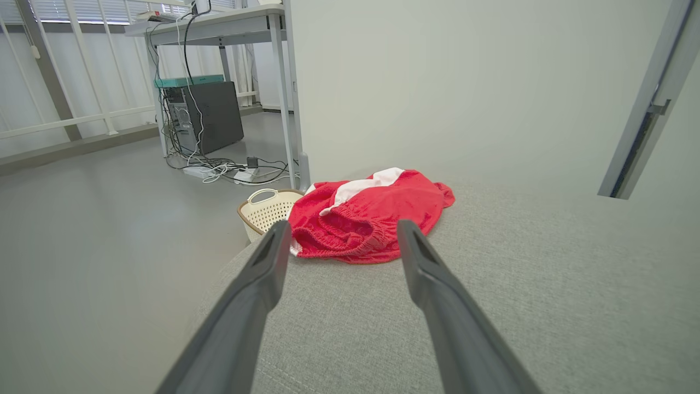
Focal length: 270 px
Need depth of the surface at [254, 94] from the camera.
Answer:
Close to 342.0 cm.
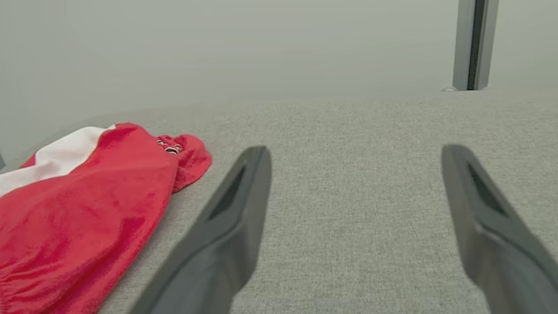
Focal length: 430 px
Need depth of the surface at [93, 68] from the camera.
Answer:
Close to 86.4 cm.
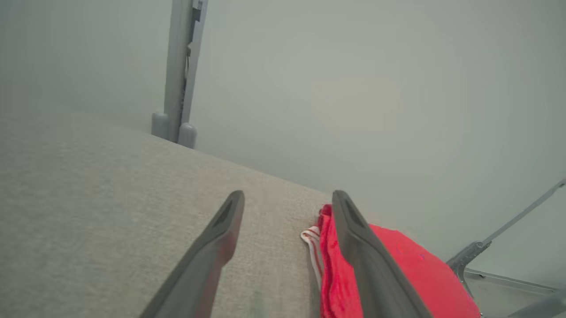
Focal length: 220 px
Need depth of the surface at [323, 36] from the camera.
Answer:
Close to 42.6 cm.
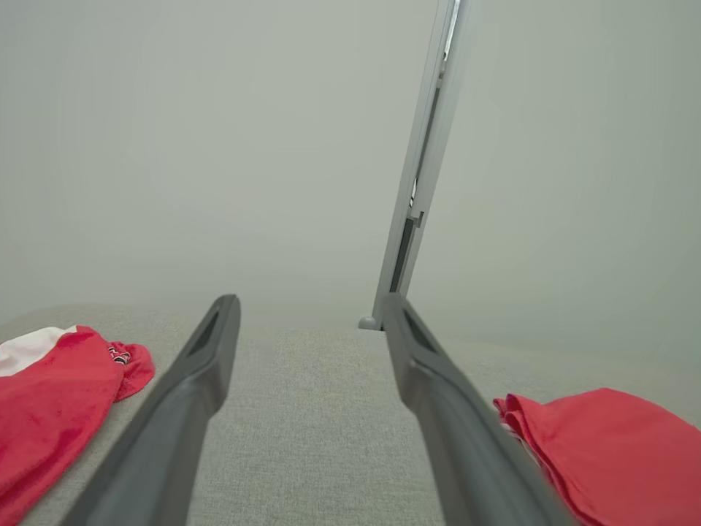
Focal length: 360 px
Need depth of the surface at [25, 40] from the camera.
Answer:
Close to 58.7 cm.
